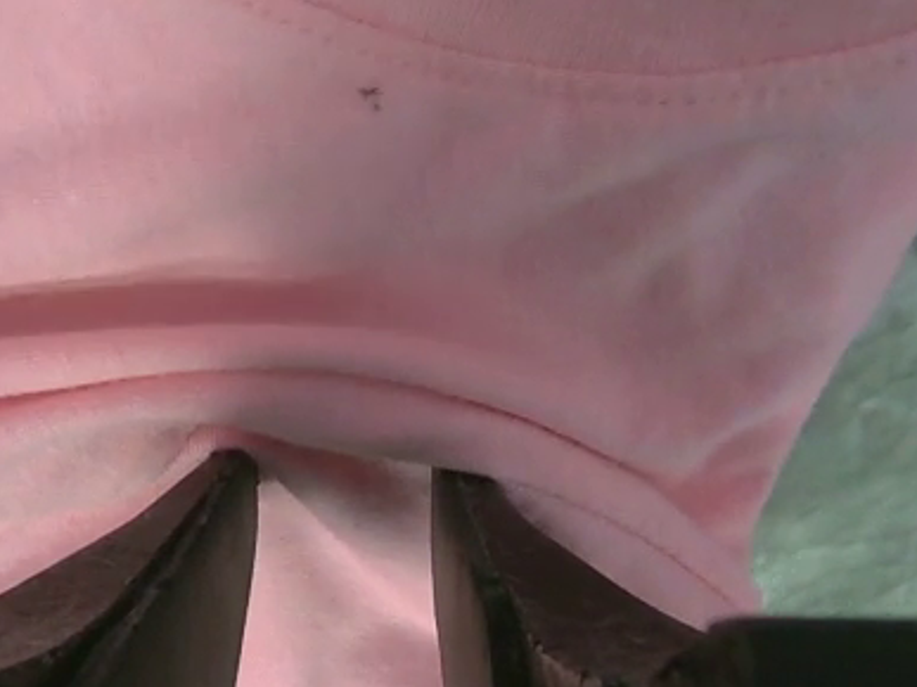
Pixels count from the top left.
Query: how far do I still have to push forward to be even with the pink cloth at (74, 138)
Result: about 0.8 cm
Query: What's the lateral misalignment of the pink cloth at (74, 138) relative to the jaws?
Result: left: 3.0 cm
